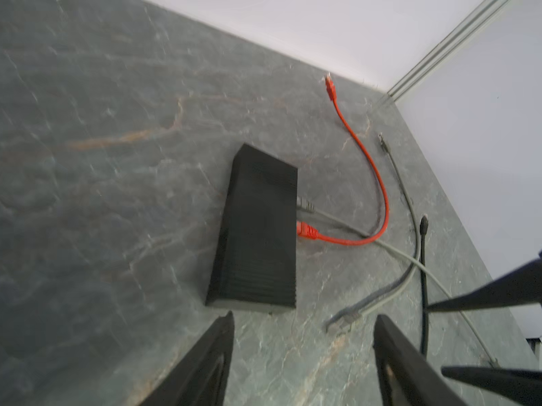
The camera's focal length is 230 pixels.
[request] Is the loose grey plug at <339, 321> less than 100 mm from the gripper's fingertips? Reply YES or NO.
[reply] NO
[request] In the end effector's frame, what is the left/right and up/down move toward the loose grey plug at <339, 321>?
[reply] right by 42 mm; down by 117 mm
